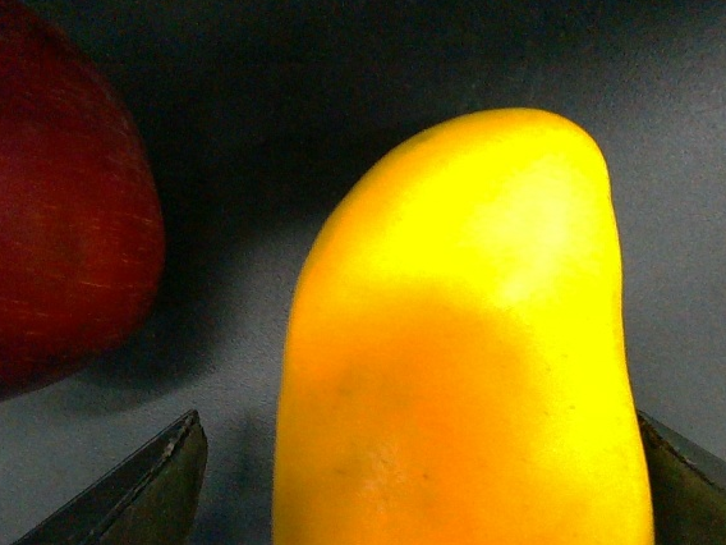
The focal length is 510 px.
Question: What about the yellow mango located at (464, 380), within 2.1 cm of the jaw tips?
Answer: no

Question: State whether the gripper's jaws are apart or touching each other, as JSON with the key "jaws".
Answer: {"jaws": "apart"}

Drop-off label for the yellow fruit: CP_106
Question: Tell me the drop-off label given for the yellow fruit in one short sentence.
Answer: The drop-off label is CP_106.

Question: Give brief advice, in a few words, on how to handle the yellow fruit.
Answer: Grip gently to avoid bruising

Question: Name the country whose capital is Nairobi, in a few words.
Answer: Kenya, in East Africa

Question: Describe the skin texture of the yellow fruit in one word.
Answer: Smooth

